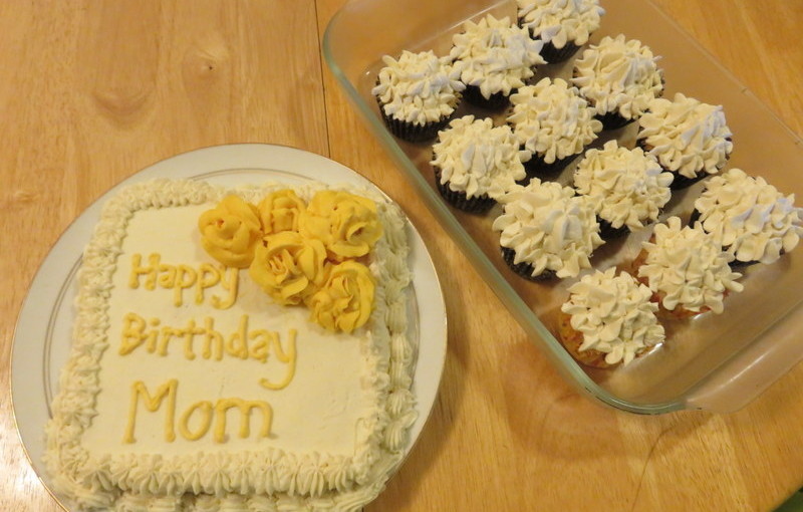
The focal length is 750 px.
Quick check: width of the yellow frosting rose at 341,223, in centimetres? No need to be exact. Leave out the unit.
4
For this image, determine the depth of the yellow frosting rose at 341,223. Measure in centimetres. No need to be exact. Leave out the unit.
43
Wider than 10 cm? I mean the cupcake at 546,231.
no
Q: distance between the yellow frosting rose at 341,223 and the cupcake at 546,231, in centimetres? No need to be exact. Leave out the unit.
15
